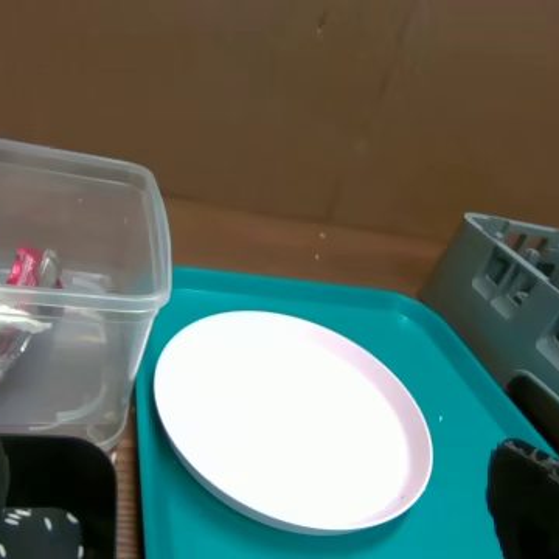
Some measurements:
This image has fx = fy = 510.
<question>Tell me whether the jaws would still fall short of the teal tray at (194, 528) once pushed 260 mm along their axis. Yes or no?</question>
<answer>No.</answer>
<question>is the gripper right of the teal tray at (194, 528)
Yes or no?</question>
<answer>Yes.</answer>
